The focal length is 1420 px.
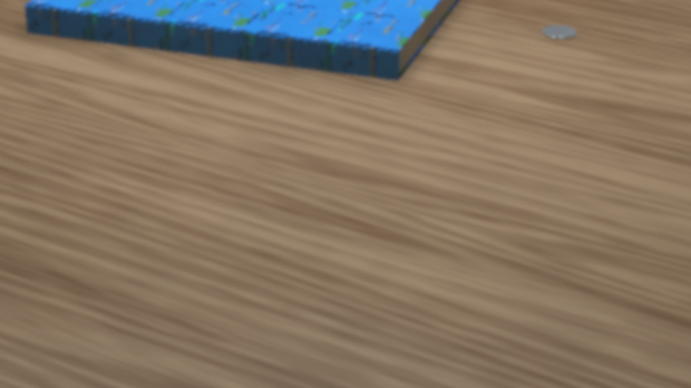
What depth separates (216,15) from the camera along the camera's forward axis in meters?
0.879

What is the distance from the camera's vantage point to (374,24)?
2.845 feet

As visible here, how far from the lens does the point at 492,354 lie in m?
0.577

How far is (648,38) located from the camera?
903 mm

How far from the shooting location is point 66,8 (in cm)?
88.8

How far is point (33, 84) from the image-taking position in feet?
2.714

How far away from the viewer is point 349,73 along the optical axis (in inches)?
33.24
